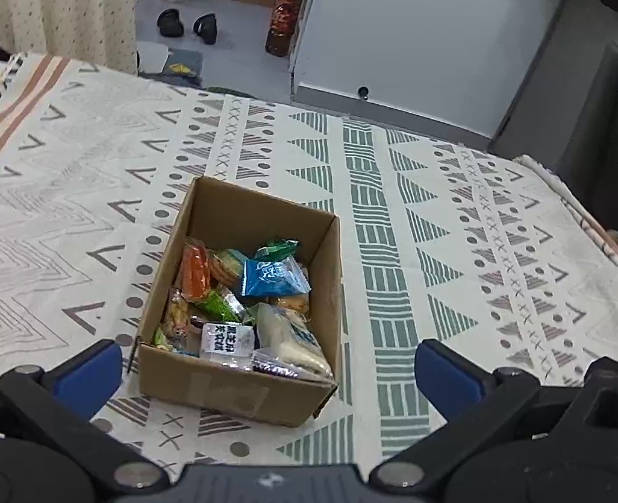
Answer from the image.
When the bed located at (485, 256) and the patterned blanket located at (35, 219) are compared by distance to the camera, the closer is the patterned blanket.
Comparing point (142, 113) and point (258, 265), the smaller distance from the camera belongs to point (258, 265).
Point (399, 23) sits 154 cm from the camera.
Between the bed located at (485, 256) and the patterned blanket located at (35, 219), the distance is 62 cm.
From where the picture was taken, point (578, 256) is about 68 cm away.
The estimated depth of point (417, 16) from the camera is 151 cm.
A straight line from point (433, 216) to point (399, 23) would be 120 cm long.
From the lens, point (433, 216) is about 67 cm away.
